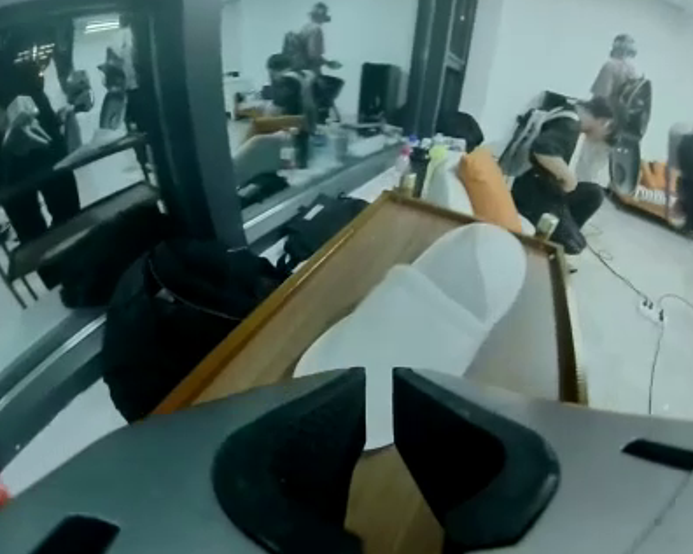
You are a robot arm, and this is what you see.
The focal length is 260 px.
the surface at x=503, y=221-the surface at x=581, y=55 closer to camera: the surface at x=503, y=221
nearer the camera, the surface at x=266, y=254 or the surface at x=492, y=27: the surface at x=266, y=254
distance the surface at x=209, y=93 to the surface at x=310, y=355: 46.5 centimetres
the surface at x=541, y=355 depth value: 21.3 centimetres
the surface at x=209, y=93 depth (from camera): 37.4 centimetres
